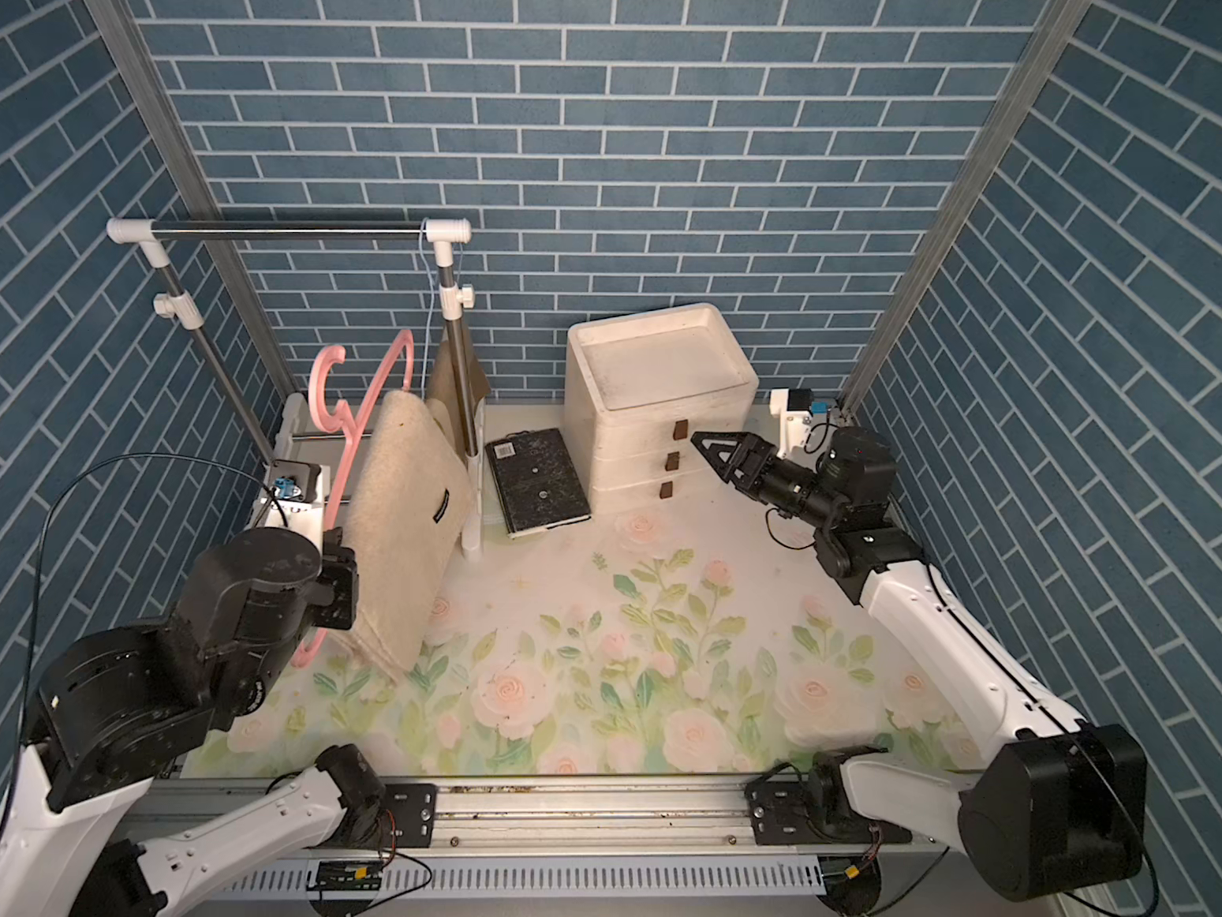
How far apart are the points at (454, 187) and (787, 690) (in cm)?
92.0
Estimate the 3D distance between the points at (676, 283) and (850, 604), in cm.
65.0
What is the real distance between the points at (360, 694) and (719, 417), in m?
0.694
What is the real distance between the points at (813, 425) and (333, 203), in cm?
79.8
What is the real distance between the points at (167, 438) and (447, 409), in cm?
40.9
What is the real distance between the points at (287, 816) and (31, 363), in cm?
55.3
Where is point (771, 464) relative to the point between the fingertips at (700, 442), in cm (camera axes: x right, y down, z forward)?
6.4, 2.8, -7.7
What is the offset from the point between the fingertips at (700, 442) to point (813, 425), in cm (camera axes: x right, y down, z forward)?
12.1, -1.9, -6.2
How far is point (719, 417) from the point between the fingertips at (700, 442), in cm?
19.0
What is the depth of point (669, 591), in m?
0.960
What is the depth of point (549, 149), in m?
0.871
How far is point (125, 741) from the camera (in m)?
0.320
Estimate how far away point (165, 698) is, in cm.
33.5
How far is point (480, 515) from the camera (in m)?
1.021
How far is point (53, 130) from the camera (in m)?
0.660
